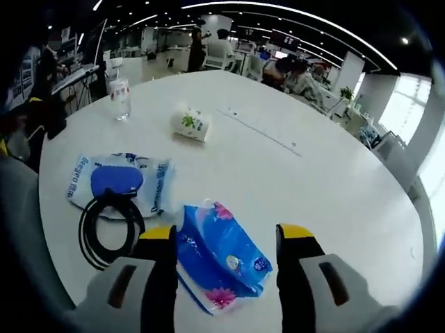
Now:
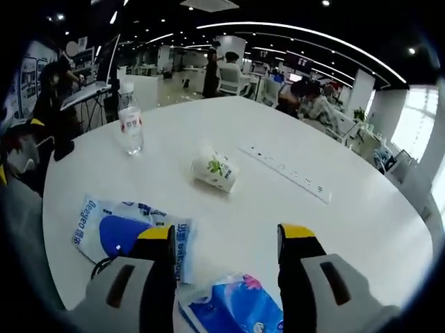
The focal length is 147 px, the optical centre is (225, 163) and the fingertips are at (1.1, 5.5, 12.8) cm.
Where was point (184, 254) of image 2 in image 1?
[162, 187]
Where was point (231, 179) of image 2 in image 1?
[203, 130]
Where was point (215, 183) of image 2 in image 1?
[191, 135]
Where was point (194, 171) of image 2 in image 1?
[172, 127]
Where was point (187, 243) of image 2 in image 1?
[165, 178]
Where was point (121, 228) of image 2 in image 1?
[110, 175]
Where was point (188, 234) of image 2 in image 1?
[166, 171]
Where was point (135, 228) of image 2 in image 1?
[122, 173]
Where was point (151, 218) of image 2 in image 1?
[135, 162]
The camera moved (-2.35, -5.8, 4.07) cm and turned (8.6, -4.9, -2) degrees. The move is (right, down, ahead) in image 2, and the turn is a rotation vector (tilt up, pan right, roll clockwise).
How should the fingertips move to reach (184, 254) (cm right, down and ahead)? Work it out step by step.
In image 1: (162, 187)
Lens distortion: too large to triangulate
Depth by eye: about 15.9 cm
Right of the camera: about -5.3 cm
Down from the camera: about 11.9 cm
Offset = (right, down, depth) - fingertips = (-5.3, 11.9, 15.9) - (1.1, 5.5, 12.8) = (-6.4, 6.4, 3.1) cm
Would the fingertips close on that exact spot? no
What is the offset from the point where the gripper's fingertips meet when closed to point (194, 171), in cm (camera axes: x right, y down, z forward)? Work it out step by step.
In image 1: (172, 127)
Lens distortion: too large to triangulate
Depth by eye: about 27.8 cm
Right of the camera = (x - centre x) * depth / focal length = (194 - 225) * 27.8 / 147 = -5.9 cm
Down from the camera = (y - centre y) * depth / focal length = (171 - 163) * 27.8 / 147 = 1.5 cm
Offset = (right, down, depth) - fingertips = (-5.9, 1.5, 27.8) - (1.1, 5.5, 12.8) = (-7.0, -4.0, 15.0) cm
Would the fingertips close on that exact spot? no
